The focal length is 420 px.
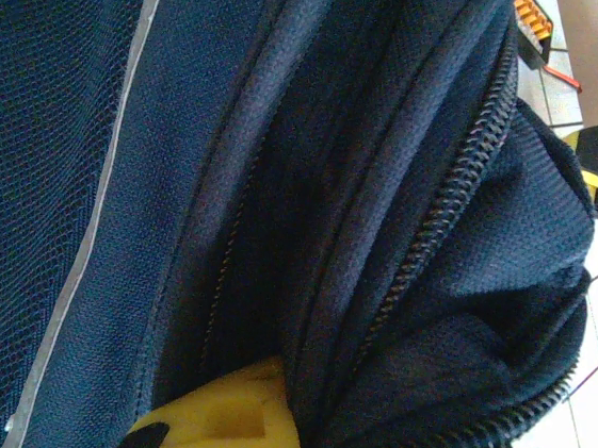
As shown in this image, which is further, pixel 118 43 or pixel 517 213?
pixel 118 43

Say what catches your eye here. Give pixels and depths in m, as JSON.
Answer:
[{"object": "zipper", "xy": [439, 218], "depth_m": 0.062}]

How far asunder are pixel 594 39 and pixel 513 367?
72.5cm

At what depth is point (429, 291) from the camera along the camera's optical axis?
0.209 feet

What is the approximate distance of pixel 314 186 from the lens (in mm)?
73

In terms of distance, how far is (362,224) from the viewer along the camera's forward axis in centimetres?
6.2

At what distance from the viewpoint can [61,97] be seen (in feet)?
0.479

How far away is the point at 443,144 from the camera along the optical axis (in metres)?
0.062

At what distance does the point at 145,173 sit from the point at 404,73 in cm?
10.5

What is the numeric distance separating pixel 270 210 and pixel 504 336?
43mm

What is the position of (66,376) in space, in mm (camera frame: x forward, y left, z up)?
(129, 72, -48)

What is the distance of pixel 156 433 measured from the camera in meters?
0.060

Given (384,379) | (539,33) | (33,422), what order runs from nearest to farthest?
(384,379), (33,422), (539,33)

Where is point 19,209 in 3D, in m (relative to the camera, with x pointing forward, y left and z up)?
(0.137, 0.092, 0.005)

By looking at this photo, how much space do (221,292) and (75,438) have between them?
9.6cm

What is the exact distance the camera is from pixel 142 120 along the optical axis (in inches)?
5.60

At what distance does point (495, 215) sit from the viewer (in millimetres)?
64

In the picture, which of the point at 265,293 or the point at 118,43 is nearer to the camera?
the point at 265,293
